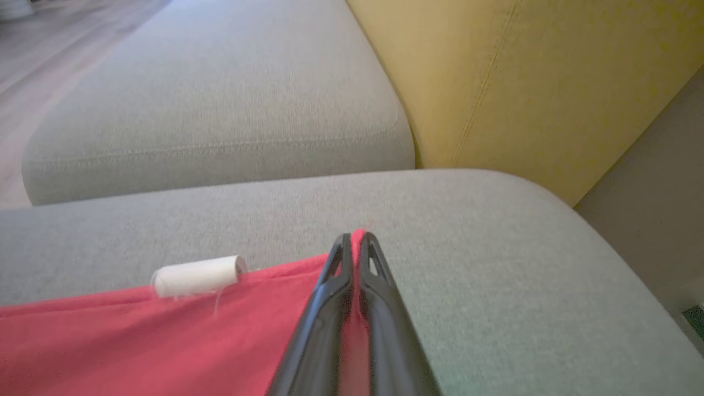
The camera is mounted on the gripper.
Is the point at (200,57) nearer the camera than the point at (150,211) is?
(1) No
(2) Yes
Answer: (1)
Find the distance between the point at (526,364) and the camera.
(1) 28.2 cm
(2) 15.0 cm
Answer: (2)
What's the camera's distance to the point at (344,188)?
(1) 12.8 cm
(2) 25.4 cm
Answer: (2)
Give me the range from the camera to the point at (193,370).
(1) 21.7 cm
(2) 12.3 cm
Answer: (2)
how far away is the point at (251,247) from the camera in this shot
(1) 19.3 cm
(2) 12.6 cm
(3) 8.2 cm
Answer: (1)
Say the depth of the point at (532,331).
(1) 78.3 cm
(2) 35.7 cm
(3) 16.3 cm
Answer: (3)
The point at (200,57) from the point at (532,331), distance?
(1) 28.4 cm
(2) 55.0 cm
Answer: (2)
